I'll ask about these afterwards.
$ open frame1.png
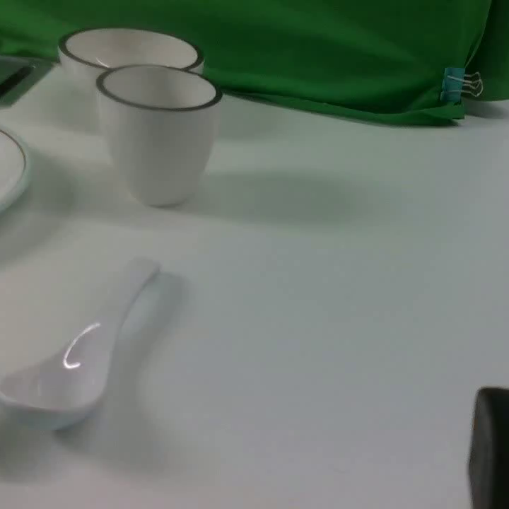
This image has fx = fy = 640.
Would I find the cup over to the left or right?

left

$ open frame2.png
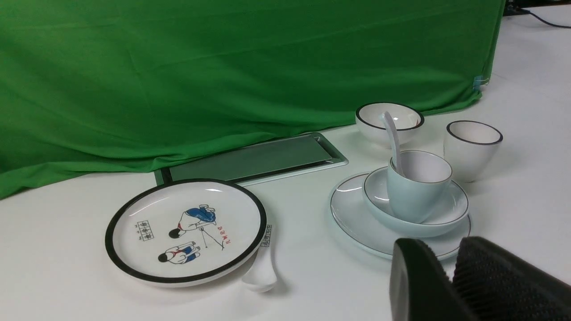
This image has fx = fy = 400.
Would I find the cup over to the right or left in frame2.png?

right

